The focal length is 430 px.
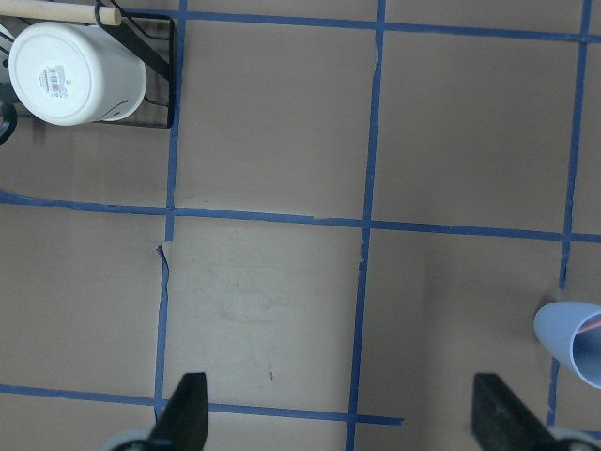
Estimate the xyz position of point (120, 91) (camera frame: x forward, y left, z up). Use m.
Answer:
(0.420, 0.178, 0.129)

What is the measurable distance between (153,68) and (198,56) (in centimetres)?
7.4

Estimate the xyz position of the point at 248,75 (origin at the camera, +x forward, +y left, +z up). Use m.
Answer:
(0.532, 0.069, 0.182)

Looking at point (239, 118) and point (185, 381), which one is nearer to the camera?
point (185, 381)

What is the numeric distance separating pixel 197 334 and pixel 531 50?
53.4 centimetres

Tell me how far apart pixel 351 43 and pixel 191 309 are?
381 mm

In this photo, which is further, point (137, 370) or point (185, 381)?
point (137, 370)

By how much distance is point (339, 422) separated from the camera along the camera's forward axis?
53.7 centimetres

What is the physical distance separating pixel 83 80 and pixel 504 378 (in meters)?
0.560

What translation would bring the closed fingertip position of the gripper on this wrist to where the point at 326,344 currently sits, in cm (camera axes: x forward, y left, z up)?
(37.5, -1.5, -8.9)

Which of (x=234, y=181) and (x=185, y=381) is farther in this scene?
(x=234, y=181)

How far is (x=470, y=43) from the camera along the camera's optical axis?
52.3 centimetres

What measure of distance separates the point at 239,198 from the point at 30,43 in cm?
25.8

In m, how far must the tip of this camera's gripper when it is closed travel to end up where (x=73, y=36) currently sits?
0.369

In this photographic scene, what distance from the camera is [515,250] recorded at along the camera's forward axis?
52.6 centimetres

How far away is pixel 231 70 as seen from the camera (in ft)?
1.745

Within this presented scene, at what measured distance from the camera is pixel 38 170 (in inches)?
21.28

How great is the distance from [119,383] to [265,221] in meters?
0.274

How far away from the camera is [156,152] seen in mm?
536

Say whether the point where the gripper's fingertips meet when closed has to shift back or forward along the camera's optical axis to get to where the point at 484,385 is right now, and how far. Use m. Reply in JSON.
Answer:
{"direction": "back", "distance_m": 0.023}

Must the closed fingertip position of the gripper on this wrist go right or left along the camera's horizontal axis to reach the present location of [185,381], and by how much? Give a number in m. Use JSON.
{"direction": "left", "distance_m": 0.050}

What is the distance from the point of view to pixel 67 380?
1.789 ft

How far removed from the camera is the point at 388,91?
527 mm

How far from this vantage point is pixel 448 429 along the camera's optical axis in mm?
533

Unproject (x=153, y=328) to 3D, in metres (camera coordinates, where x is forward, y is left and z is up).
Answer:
(0.541, 0.188, -0.129)
